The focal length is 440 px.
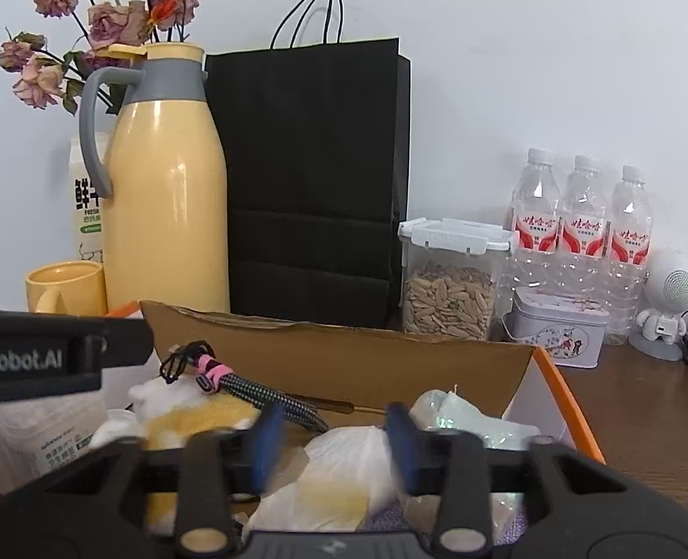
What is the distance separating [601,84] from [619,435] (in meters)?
0.425

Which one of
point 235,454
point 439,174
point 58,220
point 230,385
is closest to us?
point 235,454

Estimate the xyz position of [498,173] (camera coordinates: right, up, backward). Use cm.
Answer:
(19.6, 13.6, -52.7)

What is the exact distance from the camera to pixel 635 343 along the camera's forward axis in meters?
0.476

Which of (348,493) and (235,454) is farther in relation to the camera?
(348,493)

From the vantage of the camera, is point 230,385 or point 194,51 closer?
point 230,385

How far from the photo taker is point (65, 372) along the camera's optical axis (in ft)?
0.293

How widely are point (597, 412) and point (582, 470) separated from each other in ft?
1.077

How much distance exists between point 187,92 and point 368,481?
38.1cm

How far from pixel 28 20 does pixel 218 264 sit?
32.74 inches

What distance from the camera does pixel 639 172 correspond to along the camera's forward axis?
44.4 cm

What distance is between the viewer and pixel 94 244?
50.7 centimetres

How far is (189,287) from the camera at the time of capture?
16.35 inches

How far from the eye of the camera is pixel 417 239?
1.427ft

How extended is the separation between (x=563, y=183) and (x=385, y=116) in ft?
0.790

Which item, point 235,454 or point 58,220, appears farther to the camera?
point 58,220

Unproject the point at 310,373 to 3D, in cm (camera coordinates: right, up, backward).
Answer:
(-2.5, -7.2, -33.4)

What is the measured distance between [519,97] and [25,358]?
0.566 metres

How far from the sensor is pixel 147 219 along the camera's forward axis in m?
0.383

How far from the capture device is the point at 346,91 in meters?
0.444

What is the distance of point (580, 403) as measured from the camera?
352mm

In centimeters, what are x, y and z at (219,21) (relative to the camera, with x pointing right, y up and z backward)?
(-18.5, 39.4, -56.7)

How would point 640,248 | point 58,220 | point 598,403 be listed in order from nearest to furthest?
point 598,403 < point 640,248 < point 58,220
